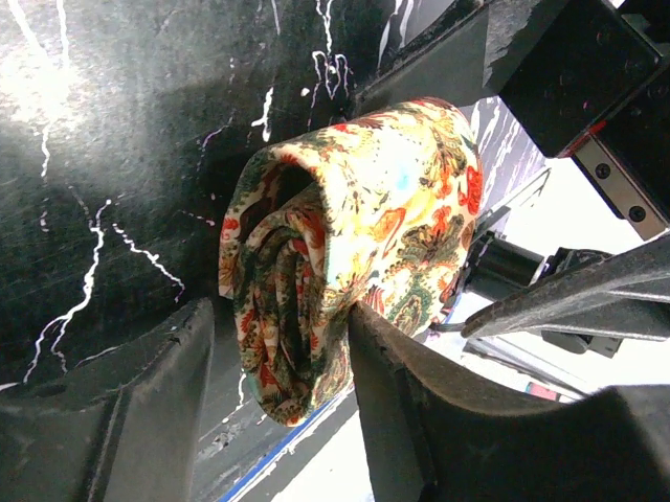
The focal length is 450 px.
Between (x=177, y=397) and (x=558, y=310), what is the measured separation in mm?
107

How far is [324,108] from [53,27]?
9.6 centimetres

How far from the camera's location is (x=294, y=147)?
0.109 m

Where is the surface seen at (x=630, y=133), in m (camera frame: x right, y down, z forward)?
(0.111, -0.044, 0.182)

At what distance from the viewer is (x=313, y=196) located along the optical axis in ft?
0.410

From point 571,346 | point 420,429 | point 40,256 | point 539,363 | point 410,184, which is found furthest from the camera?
point 539,363

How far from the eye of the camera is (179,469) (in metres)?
0.096

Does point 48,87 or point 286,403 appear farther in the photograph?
point 286,403

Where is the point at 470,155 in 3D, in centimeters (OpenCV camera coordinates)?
(4.3, -3.0, 14.9)

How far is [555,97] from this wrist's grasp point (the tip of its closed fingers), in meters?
0.135

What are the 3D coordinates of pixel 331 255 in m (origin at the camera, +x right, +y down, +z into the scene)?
(-0.001, 0.001, 0.112)

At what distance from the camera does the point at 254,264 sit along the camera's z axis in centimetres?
13.8

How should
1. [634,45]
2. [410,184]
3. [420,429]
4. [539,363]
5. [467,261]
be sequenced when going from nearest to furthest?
[420,429], [410,184], [634,45], [467,261], [539,363]

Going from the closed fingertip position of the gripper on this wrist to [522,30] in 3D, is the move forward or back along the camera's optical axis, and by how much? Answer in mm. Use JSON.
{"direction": "forward", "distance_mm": 22}

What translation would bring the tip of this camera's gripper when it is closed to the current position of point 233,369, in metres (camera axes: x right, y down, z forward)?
(-0.023, 0.030, 0.036)

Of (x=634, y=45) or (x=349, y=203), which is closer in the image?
(x=349, y=203)

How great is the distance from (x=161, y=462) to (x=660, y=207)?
0.183m

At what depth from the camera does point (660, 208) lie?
0.173 metres

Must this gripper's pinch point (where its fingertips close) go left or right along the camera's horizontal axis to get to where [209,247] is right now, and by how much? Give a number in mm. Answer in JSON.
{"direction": "left", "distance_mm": 21}

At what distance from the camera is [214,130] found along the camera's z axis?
122 millimetres

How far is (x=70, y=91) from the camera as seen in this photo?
8.5 centimetres

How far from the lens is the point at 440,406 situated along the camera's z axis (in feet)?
0.216

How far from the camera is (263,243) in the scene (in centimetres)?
13.4

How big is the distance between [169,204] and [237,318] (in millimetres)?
47

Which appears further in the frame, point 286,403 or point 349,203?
point 286,403

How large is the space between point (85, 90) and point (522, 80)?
0.555ft

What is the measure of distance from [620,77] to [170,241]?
159 mm
